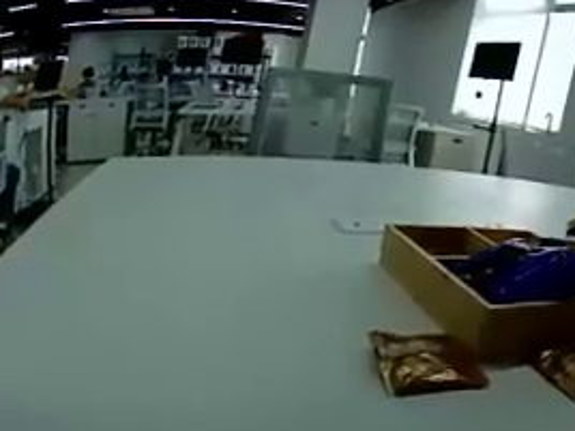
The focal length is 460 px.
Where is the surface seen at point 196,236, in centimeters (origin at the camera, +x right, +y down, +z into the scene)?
(-11.3, 2.2, 54.5)

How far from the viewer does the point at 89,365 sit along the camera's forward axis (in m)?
0.28

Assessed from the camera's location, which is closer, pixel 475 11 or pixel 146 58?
pixel 475 11

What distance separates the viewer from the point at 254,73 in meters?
5.67

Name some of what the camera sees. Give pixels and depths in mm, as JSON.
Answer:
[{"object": "tray", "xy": [490, 320], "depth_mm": 288}]

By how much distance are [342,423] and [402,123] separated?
3271 mm

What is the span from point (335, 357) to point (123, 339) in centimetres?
16.2

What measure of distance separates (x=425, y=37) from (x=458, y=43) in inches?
28.73

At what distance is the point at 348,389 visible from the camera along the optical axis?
0.879ft

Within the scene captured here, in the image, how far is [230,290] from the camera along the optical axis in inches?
15.93

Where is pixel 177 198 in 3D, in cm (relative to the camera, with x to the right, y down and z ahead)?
(-18.2, -3.2, 71.9)

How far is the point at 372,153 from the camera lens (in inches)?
55.77

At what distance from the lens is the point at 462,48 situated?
4.29m

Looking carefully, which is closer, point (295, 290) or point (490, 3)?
point (295, 290)

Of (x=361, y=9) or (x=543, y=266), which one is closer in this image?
(x=543, y=266)

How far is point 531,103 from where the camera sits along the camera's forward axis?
3319mm

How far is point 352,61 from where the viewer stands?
5452 millimetres

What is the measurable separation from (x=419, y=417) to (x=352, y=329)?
111 millimetres
